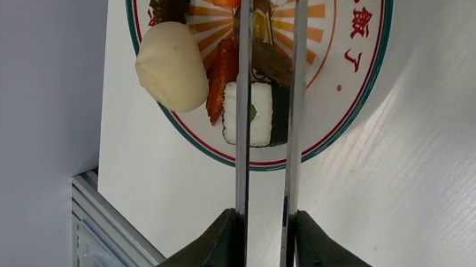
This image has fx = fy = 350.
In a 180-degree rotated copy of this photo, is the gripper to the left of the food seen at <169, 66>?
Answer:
yes
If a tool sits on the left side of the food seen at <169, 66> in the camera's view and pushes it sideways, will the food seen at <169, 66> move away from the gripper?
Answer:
no
